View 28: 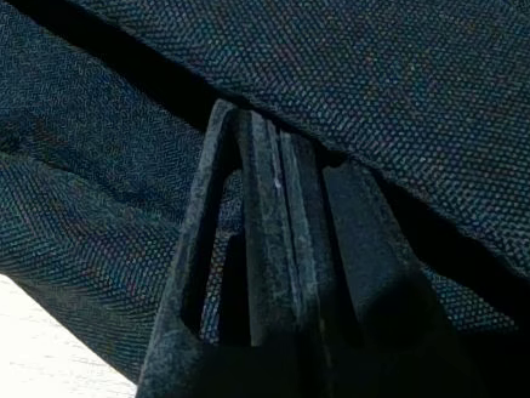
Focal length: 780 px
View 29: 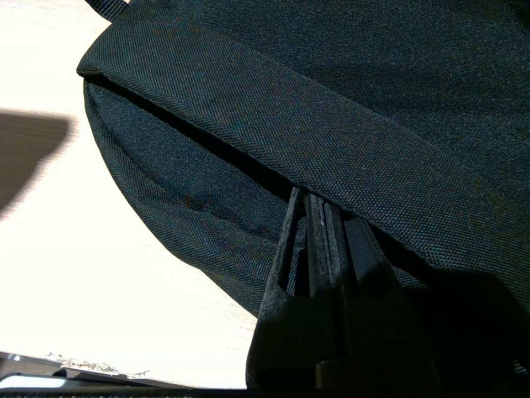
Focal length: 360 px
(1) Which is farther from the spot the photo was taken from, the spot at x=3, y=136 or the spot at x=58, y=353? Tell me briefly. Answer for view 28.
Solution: The spot at x=58, y=353, it's more distant.
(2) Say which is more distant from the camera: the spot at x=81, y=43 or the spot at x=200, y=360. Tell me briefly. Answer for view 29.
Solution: The spot at x=81, y=43 is farther.
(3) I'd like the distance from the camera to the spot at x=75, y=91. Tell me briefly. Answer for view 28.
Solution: Somewhere near 0.145 meters.
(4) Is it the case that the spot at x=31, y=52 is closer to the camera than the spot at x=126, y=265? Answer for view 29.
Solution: No.
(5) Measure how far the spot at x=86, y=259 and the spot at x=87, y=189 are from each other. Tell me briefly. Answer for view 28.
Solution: Roughly 0.013 meters.
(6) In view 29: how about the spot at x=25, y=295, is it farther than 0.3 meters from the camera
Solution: No.
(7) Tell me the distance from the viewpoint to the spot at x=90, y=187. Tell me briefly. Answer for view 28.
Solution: Looks like 0.142 meters.
